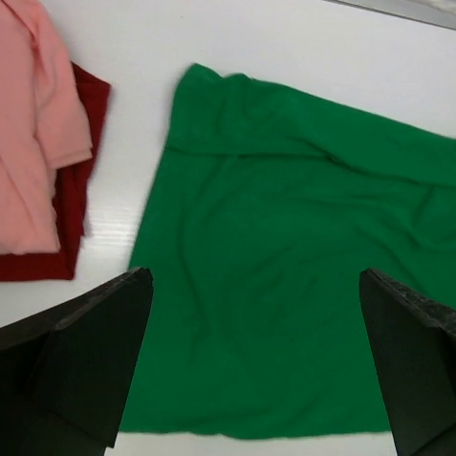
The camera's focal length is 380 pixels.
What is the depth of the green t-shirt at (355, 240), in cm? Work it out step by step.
Real span ≈ 33.6 cm
Opposite edges: (343, 432), (364, 112)
Span in pixels = sqrt((364 - 343)^2 + (432 - 112)^2) = 321 px
Depth = focal length * real span / span in pixels = 380 * 33.6 / 321 = 39.8 cm
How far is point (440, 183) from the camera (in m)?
0.416
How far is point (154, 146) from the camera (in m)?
0.355
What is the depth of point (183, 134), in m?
0.355
